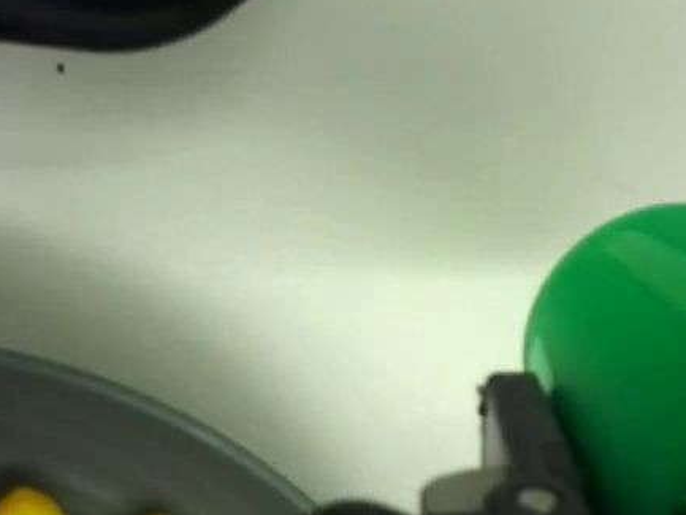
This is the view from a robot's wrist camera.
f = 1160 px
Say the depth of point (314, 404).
approximately 0.260 m
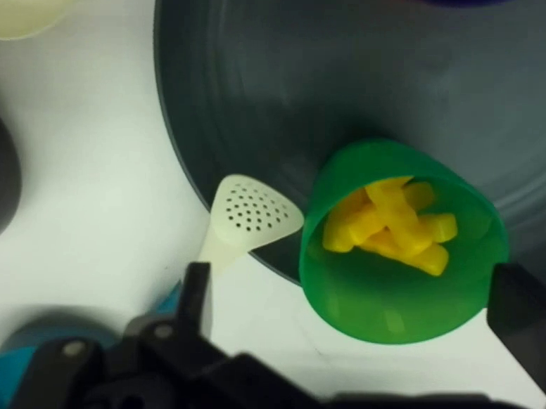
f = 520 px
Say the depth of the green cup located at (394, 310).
approximately 0.232 m
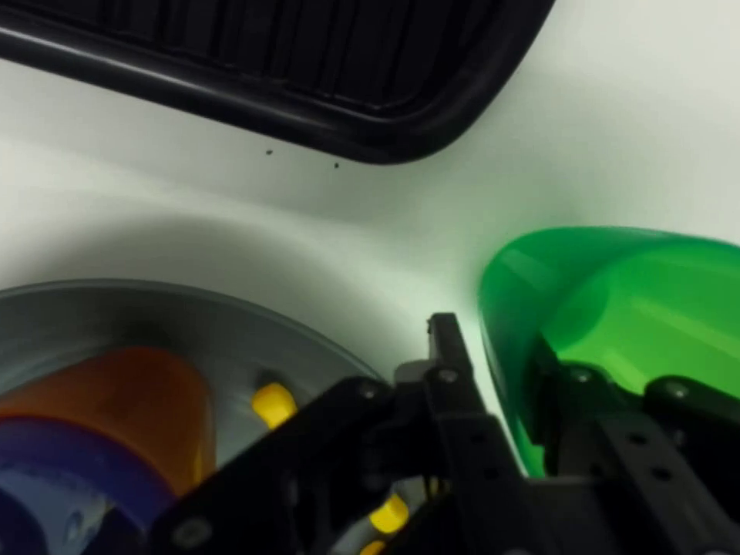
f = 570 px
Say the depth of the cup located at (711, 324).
approximately 0.176 m
